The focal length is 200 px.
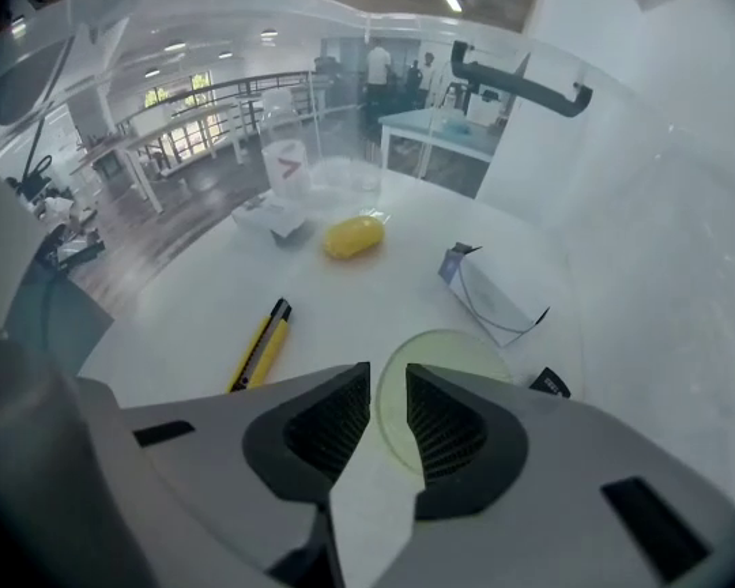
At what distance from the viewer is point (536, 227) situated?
1.125 feet

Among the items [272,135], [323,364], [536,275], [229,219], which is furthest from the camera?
[229,219]

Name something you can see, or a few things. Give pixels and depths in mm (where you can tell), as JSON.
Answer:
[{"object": "cup", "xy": [458, 346]}, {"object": "small clear box", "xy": [498, 293]}, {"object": "yellow knife", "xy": [260, 346], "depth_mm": 193}]

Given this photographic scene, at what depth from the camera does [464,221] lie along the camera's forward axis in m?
0.338

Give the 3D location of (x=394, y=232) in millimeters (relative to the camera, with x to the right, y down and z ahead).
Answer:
(41, -98, 312)

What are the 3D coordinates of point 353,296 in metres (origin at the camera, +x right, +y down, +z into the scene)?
(-0.017, 0.003, 0.245)

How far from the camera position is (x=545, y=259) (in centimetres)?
29.2

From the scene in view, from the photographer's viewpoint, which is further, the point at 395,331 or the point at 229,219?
the point at 229,219

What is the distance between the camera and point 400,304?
0.241 meters

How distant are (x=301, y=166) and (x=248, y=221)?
114 mm

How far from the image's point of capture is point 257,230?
0.280m

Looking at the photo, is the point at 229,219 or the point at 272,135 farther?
the point at 229,219

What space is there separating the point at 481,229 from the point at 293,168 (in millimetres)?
335

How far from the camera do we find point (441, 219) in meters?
0.336

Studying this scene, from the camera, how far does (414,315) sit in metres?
0.233

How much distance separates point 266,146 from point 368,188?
0.664 feet

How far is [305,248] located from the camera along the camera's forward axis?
0.285 metres

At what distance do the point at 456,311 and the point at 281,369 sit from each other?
0.206 metres
